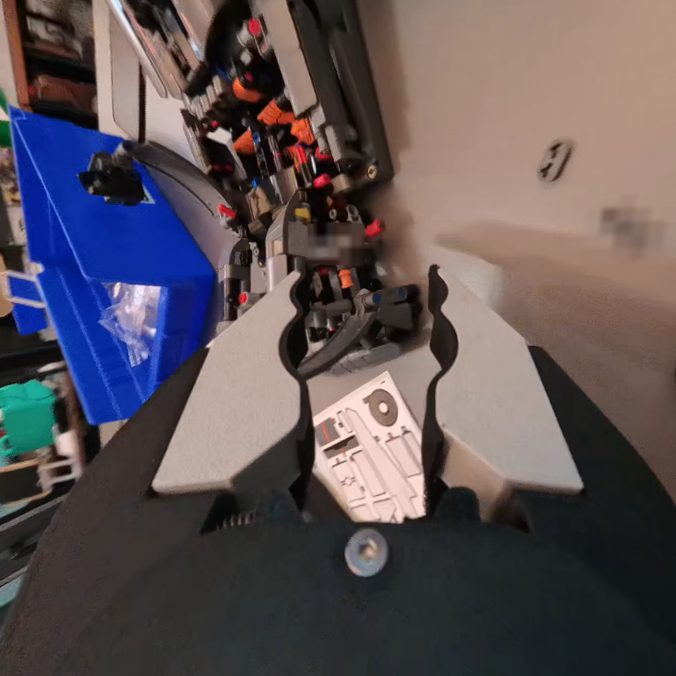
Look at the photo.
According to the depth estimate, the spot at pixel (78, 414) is 225.3 cm from the camera.
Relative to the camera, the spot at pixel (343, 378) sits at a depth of 24.9 cm.
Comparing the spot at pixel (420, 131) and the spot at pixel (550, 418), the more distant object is the spot at pixel (420, 131).
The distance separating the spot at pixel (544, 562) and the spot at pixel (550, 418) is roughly 3.0 cm.
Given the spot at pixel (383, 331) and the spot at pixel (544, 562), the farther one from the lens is the spot at pixel (383, 331).
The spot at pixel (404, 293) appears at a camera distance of 17.7 cm.
